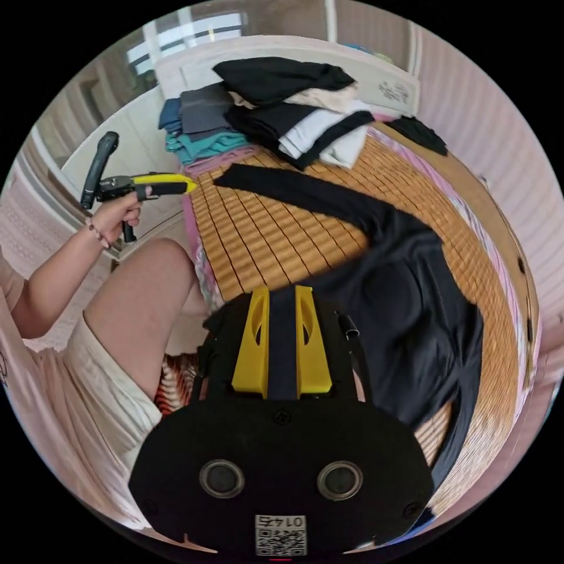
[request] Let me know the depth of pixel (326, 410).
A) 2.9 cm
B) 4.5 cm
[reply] B
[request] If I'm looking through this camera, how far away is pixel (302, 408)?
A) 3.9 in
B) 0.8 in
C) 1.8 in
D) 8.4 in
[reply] C
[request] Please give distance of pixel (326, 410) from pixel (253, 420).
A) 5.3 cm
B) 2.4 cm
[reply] B
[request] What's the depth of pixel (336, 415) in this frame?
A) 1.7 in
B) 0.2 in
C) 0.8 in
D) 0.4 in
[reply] A
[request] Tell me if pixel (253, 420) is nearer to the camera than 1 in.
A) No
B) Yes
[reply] A
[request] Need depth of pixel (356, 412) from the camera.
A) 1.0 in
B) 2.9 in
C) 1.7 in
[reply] C
